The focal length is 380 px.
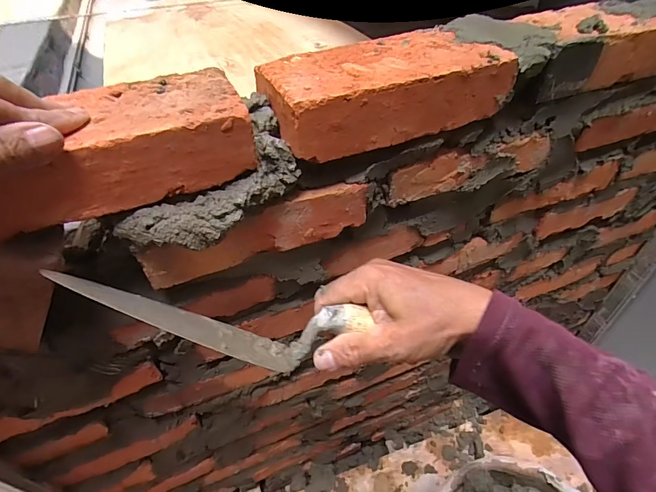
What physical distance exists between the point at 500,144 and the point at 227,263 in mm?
271

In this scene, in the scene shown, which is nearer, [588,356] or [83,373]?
[588,356]

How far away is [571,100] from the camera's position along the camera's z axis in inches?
14.26

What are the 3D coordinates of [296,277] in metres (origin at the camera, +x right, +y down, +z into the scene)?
(-0.030, 0.030, 0.362)

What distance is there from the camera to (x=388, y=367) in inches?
22.67

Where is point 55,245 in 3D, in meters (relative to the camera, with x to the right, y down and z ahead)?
(-0.180, 0.000, 0.250)

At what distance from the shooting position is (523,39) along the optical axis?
0.32m

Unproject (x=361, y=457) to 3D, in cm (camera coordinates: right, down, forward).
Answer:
(7.0, 43.9, 78.8)

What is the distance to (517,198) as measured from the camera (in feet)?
1.41

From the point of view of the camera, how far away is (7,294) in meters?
0.23

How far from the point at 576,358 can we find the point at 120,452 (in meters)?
0.47

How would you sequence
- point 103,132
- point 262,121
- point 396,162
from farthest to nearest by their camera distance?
point 396,162 > point 262,121 > point 103,132

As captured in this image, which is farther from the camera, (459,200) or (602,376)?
(459,200)

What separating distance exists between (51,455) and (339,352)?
0.34 meters

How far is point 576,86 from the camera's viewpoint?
0.35 meters

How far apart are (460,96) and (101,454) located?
0.51 metres

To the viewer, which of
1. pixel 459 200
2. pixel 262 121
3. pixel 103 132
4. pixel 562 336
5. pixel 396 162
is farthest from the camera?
pixel 459 200

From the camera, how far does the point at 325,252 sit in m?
0.36

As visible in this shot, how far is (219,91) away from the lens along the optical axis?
0.27 meters

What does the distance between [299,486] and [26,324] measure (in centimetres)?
61.0

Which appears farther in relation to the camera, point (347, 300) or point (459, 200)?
point (459, 200)

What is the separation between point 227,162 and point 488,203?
29.5 cm

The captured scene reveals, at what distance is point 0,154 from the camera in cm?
18.6
